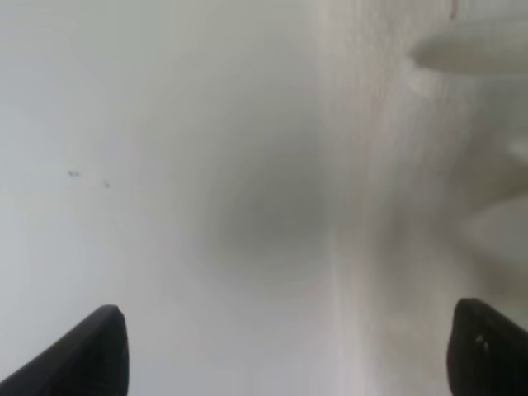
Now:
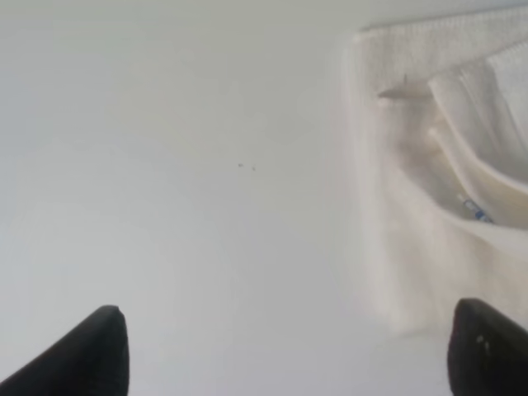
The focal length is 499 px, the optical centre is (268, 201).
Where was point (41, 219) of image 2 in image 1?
out of view
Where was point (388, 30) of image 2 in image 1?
out of view
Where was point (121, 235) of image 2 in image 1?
out of view
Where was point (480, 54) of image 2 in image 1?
out of view
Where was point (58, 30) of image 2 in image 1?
out of view
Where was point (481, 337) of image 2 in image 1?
on the gripper
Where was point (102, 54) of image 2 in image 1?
out of view
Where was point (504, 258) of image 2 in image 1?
out of view
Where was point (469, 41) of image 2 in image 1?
out of view
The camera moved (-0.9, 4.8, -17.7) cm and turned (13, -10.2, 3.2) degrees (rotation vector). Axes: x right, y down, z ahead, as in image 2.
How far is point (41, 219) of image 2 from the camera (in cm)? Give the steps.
Match in image 1: out of view, so can't triangulate
Estimated depth: about 32.2 cm
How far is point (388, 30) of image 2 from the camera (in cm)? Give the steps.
Match in image 1: out of view, so can't triangulate
Estimated depth: about 29.4 cm
